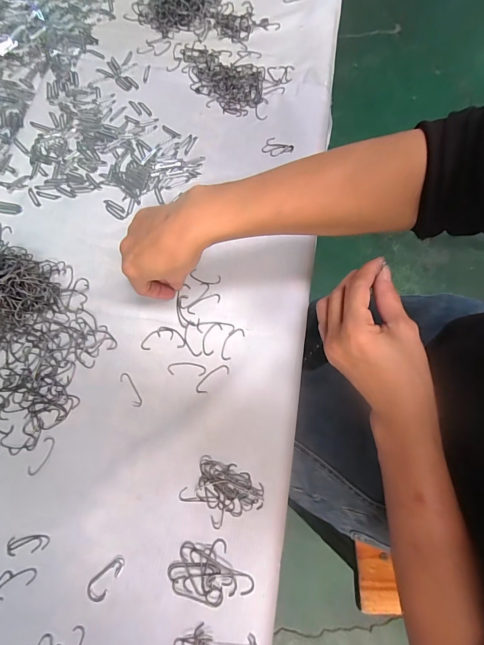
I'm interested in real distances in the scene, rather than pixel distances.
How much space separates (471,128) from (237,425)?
1.010ft

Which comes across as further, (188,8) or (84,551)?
(188,8)

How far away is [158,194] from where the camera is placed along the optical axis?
0.413 m

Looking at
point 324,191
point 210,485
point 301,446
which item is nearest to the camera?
point 324,191

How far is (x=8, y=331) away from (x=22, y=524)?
193mm

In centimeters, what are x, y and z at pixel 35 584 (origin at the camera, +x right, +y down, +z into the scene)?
(-18.2, 23.2, 28.5)

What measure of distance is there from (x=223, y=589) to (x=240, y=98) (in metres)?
0.581

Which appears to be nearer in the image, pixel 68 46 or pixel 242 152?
pixel 242 152

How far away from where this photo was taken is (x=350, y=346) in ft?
0.781

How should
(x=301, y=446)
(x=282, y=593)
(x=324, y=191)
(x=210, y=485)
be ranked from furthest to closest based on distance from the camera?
(x=282, y=593) → (x=301, y=446) → (x=210, y=485) → (x=324, y=191)

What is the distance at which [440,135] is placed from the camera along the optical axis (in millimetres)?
236

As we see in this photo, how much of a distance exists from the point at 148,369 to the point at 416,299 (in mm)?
401

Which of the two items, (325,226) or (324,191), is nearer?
(324,191)

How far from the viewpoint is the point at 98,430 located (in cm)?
32.6

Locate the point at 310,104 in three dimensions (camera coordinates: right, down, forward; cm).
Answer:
(9.8, -31.4, 46.1)

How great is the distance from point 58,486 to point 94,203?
0.324 m

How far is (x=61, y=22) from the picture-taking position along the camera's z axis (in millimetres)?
492

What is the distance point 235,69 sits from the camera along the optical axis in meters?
0.469

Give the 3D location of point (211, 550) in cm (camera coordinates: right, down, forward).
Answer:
(-2.8, 20.7, 29.5)

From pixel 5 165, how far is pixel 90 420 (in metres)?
0.354

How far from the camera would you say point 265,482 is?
0.313 metres

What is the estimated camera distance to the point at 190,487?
311mm

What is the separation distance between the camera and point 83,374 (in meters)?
0.342
